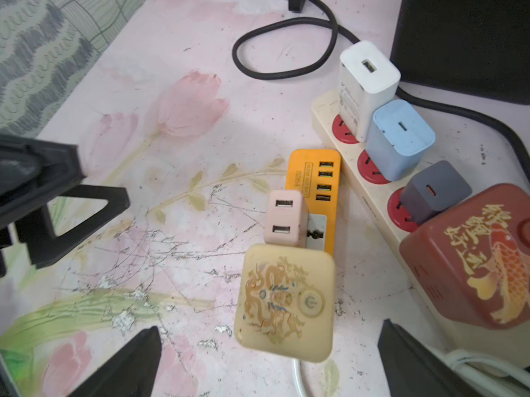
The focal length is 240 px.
To face the white plug @ <369, 75> head-on, the arm should shift in its camera frame up.
Distance from the claw tips to the light blue plug @ <402, 136> is estimated at 15.2 centimetres.
Along the tool axis, the white plug @ <369, 75> sits beyond the tool tip by 12.8 centimetres.
The lateral move that lines the hand up with the white plug @ <369, 75> is 7.2 centimetres right.
